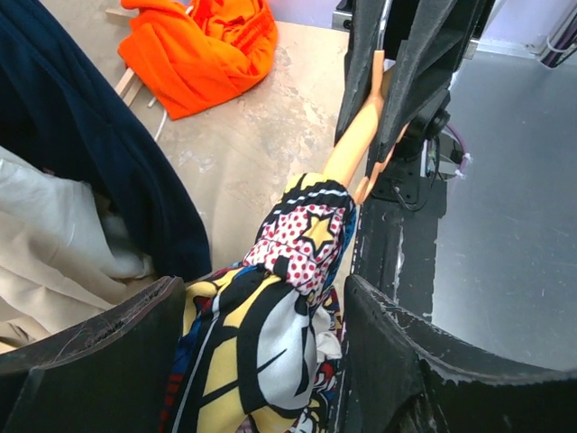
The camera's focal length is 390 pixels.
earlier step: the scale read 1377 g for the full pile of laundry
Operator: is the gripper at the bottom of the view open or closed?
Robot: its fingers are spread apart, with patterned cloth between them.
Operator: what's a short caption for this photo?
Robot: two robot grippers handling clothing
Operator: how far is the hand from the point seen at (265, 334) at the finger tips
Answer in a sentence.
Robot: Measured from the fingertips, the point seen at (265, 334) is 3.3 cm away.
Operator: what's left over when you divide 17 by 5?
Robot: a remainder of 2
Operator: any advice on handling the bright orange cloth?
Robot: pinch a raised fold of it and lift slowly so it doesn't drag other things along.
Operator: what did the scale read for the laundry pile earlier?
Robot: it read 1377 g.
